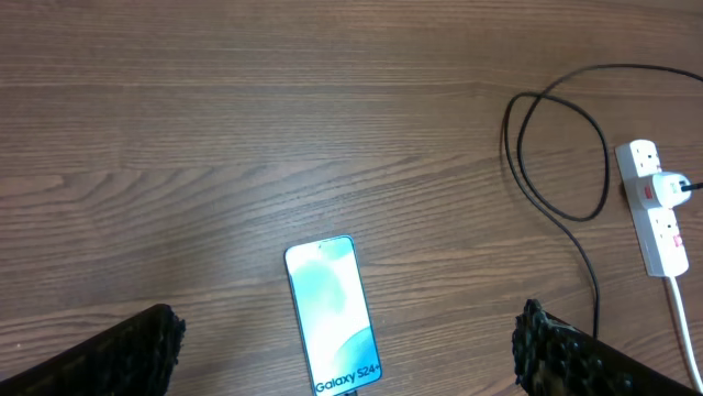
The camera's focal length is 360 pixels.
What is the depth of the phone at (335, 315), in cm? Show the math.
Actual size ≈ 7.5 cm
Opposite edges: (298, 324), (367, 309)
Size in the image = √((367 - 298)² + (324 - 309)²) = 71 px
Distance = focal length × actual size / size in the image = 360 × 7.5 / 71 = 38.0 cm
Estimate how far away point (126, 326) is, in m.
0.078
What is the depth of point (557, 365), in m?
0.080
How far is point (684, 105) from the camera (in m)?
0.634
